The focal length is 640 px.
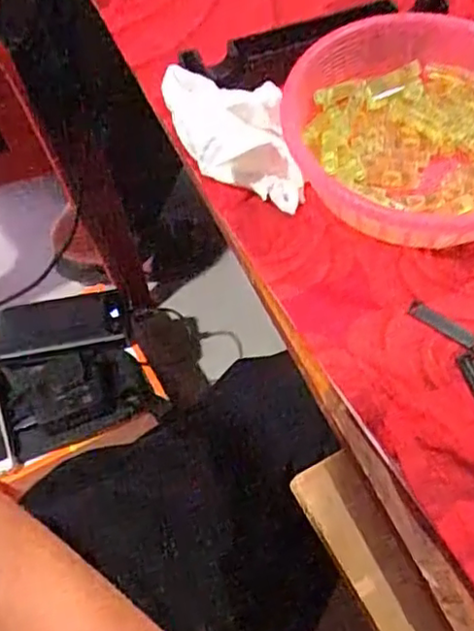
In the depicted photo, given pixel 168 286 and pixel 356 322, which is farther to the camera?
pixel 168 286

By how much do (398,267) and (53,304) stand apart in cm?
50.7

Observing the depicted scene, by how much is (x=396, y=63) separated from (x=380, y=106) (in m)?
0.04

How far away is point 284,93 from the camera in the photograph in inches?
15.77

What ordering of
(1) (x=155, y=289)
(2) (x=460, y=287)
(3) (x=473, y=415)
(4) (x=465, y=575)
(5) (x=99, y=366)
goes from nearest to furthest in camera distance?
(4) (x=465, y=575) < (3) (x=473, y=415) < (2) (x=460, y=287) < (5) (x=99, y=366) < (1) (x=155, y=289)

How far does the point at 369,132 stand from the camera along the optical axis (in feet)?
1.36

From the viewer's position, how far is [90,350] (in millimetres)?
745

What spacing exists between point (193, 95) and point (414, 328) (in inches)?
7.31

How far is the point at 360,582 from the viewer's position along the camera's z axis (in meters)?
0.31

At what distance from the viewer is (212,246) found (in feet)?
3.18

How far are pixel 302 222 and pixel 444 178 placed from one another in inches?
3.73

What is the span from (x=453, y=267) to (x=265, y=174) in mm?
126

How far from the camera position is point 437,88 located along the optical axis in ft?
1.39

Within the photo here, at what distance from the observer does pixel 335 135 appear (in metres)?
0.40

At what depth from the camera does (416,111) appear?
41.7cm

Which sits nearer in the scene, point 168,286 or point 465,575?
point 465,575

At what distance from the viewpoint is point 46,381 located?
73.4 centimetres

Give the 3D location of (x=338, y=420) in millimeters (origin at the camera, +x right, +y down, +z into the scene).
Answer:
(54, 56, 334)

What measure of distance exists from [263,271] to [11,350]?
0.47 metres

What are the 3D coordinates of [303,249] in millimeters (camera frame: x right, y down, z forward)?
(40, -40, 385)

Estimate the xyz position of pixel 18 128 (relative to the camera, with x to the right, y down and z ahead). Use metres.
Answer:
(-0.209, -0.180, 0.637)

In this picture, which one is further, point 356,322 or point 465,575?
point 356,322

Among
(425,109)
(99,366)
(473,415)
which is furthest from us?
(99,366)
